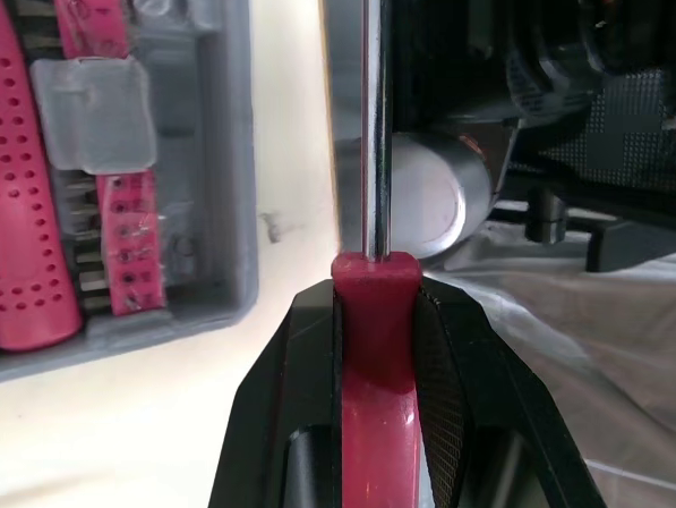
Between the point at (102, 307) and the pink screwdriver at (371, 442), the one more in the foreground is the pink screwdriver at (371, 442).
